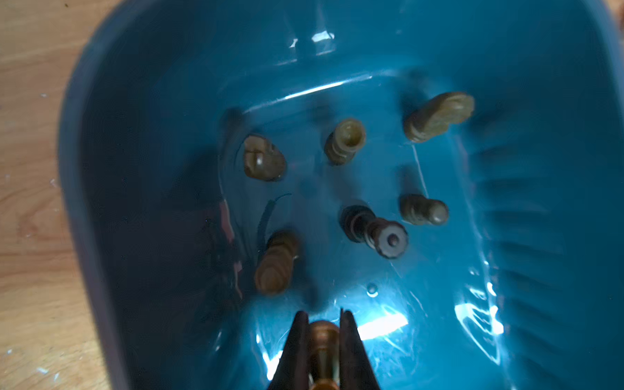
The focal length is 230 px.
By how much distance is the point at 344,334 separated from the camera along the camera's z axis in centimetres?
8.0

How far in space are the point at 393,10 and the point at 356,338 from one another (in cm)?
10.9

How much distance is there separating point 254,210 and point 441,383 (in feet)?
0.451

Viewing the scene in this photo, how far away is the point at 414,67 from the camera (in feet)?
0.382

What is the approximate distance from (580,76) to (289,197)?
0.119 m

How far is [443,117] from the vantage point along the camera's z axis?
0.320 feet

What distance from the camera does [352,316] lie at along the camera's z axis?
0.088 metres

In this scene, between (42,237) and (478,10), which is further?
(42,237)

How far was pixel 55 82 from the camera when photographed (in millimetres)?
123

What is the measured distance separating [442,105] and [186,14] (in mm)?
93

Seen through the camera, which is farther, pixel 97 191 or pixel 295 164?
pixel 295 164

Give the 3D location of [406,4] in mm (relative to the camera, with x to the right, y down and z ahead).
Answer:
(34, -64, 82)

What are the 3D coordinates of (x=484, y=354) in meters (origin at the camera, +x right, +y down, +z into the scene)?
(0.098, 0.085, 0.131)

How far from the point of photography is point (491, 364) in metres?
0.131

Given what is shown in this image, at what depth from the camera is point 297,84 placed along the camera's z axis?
0.386ft

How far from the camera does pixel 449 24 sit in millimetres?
90

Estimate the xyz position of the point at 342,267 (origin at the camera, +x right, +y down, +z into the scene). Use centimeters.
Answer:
(1.7, 3.6, 12.7)

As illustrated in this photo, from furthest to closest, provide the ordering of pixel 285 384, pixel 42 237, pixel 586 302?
1. pixel 42 237
2. pixel 586 302
3. pixel 285 384

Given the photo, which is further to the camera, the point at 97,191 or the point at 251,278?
the point at 251,278

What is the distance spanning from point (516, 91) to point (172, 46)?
5.05 inches

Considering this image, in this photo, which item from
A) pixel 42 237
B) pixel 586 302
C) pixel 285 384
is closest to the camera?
pixel 285 384

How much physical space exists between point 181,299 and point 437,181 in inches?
5.16

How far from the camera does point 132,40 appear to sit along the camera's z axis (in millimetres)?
64
